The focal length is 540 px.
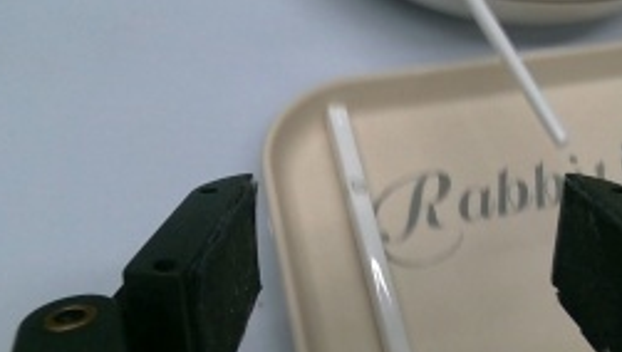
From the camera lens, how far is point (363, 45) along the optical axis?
216 mm

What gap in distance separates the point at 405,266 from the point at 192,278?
94mm

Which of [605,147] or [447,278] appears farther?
[605,147]

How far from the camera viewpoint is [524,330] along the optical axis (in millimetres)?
144

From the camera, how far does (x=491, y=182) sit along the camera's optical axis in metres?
0.173

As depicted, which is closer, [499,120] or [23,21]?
[499,120]

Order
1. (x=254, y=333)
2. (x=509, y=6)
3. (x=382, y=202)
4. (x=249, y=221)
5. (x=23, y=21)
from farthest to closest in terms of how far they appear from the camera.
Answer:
(x=23, y=21)
(x=509, y=6)
(x=382, y=202)
(x=254, y=333)
(x=249, y=221)

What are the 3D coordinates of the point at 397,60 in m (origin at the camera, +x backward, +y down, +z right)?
(-0.212, -0.045, 0.034)

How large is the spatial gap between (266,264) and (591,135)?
0.122 m

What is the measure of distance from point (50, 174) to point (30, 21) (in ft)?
0.254

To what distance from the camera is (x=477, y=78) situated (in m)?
0.191

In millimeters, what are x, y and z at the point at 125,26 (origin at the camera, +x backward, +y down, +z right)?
(-223, -58, -71)

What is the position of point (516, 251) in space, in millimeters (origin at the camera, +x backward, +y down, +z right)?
(-158, 23, 63)

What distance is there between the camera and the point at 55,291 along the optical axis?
157 mm

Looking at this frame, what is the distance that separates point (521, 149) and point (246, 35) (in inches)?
4.52

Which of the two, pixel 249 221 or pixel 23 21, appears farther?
pixel 23 21

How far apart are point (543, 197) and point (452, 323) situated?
0.056 metres

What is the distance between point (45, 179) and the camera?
0.180 m

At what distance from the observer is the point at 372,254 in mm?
156

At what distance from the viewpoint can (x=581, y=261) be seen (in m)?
0.089

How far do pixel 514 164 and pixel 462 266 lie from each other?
4.4 cm

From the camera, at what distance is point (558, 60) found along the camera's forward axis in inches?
7.58

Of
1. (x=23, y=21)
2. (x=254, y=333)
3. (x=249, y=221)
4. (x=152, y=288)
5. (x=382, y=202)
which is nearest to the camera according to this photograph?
(x=152, y=288)
